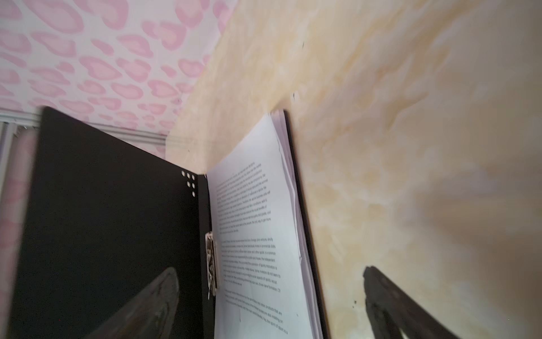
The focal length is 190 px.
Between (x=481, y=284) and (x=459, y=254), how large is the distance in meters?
0.014

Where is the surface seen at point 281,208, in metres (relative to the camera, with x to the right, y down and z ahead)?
(0.012, 0.038, 0.201)

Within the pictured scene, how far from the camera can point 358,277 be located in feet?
0.451

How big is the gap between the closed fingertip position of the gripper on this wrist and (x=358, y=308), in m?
0.089

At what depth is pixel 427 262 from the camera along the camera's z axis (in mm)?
109

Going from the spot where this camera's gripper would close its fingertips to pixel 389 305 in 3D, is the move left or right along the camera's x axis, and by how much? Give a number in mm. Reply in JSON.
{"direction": "right", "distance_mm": 47}

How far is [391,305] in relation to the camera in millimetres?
72

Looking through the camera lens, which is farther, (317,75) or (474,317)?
(317,75)

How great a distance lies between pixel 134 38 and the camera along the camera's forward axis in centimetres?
38.4

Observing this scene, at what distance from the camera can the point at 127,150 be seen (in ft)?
0.873

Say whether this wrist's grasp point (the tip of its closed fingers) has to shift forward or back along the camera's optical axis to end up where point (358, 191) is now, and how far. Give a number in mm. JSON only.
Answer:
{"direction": "forward", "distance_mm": 47}

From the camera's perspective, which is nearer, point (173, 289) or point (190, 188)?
point (173, 289)

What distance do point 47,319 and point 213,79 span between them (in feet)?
1.214

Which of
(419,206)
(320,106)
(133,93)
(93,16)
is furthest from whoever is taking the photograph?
(133,93)

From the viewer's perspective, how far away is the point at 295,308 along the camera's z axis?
0.587ft

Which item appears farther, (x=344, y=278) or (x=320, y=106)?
(x=320, y=106)

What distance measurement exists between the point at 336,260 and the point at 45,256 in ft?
0.864

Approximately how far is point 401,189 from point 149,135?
834 mm

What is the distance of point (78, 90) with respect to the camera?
0.493 m

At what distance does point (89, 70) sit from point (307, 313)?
24.77 inches

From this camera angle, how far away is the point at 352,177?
146mm

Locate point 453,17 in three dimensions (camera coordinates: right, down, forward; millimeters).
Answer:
(103, -80, 105)

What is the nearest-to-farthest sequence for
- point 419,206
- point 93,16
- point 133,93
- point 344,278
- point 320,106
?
point 419,206
point 344,278
point 320,106
point 93,16
point 133,93

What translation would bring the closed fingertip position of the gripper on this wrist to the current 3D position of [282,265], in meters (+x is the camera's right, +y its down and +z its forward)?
(0.015, 0.041, 0.101)

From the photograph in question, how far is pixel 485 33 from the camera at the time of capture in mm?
96

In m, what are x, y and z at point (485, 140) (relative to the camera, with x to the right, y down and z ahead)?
(0.107, -0.014, 0.094)

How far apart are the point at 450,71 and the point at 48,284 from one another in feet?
1.127
